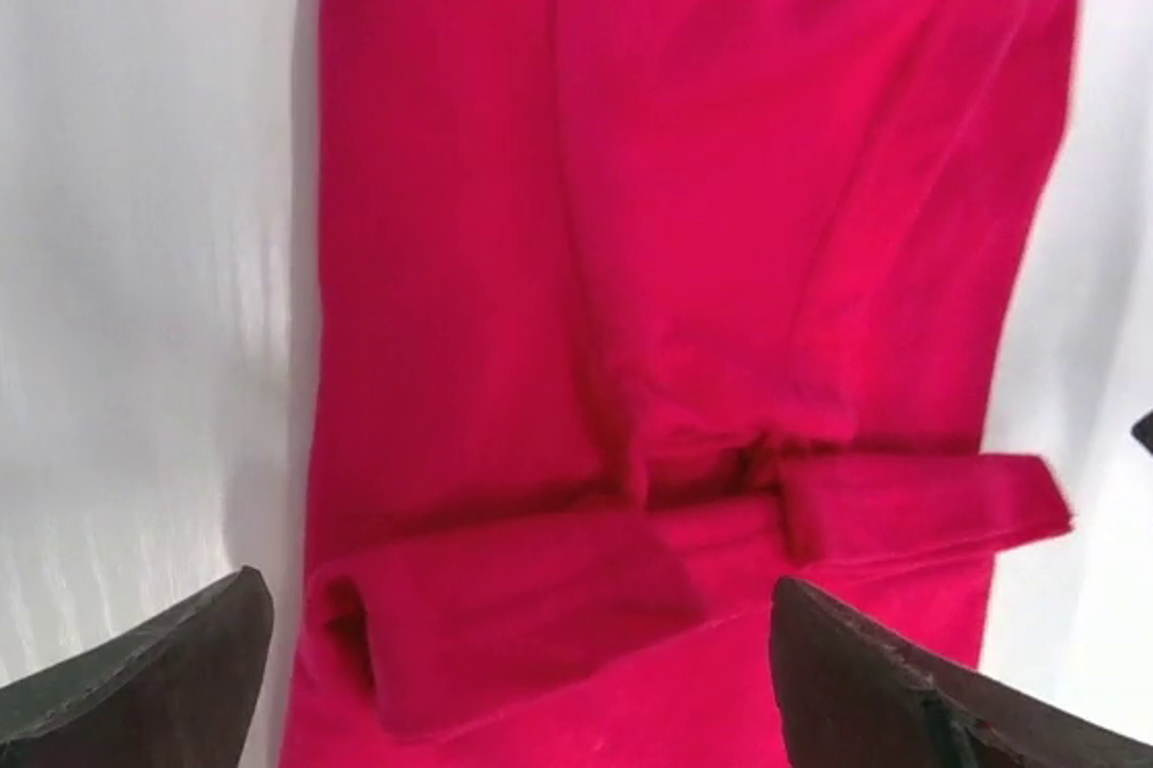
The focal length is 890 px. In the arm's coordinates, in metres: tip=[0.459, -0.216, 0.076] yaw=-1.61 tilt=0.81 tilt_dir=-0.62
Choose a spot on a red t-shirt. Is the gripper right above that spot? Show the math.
Red t-shirt: pixel (664, 296)
Going straight down, the gripper lands at: (400, 519)
Gap right in the image ≈ 0.068 m
Gap up in the image ≈ 0.047 m
Image right, in the arm's axes = (cos(yaw), sin(yaw)) = (cos(-1.61), sin(-1.61)) = (-0.039, -0.999)
Image up, in the arm's axes = (-sin(yaw), cos(yaw)) = (0.999, -0.039)
Move = gap right × image right + gap up × image up = 0.068 × (-0.039, -0.999) + 0.047 × (0.999, -0.039) = (0.044, -0.070) m
Target = tip + move = (0.459, -0.216) + (0.044, -0.070) = (0.503, -0.286) m
Distance to move = √(0.044² + (-0.070)²) = 0.083 m
Lined up (within 0.02 m)? 0.083 ≥ 0.02, so no
